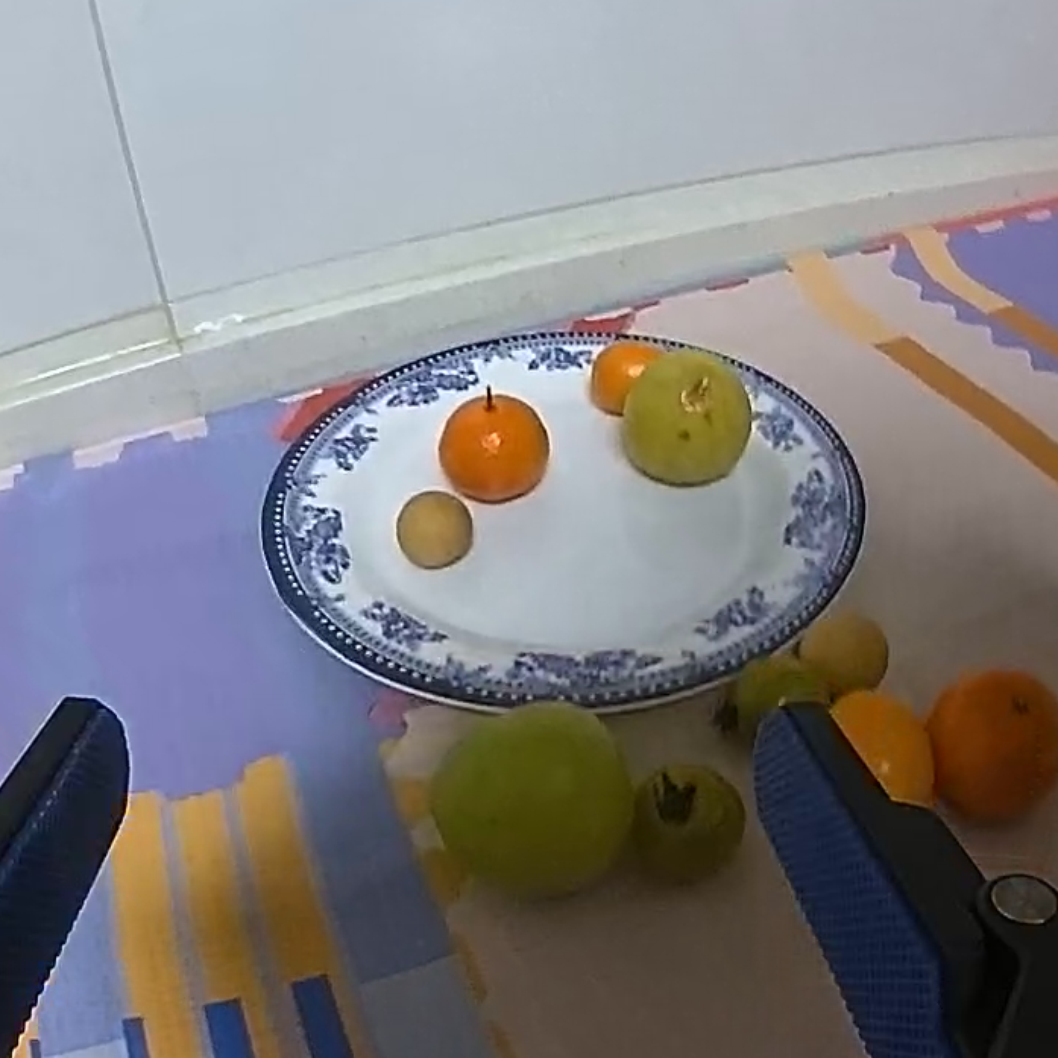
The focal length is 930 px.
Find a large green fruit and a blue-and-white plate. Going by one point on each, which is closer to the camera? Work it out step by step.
Large green fruit: at (530, 797), depth ≈ 20.2 cm
Blue-and-white plate: at (606, 592), depth ≈ 30.8 cm
Depths: 20.2 < 30.8
Closer to the camera: large green fruit
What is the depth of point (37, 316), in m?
0.385
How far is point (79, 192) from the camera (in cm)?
36.3
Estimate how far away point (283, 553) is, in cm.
32.6
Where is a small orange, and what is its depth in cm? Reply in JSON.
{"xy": [995, 721], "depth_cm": 20.4}
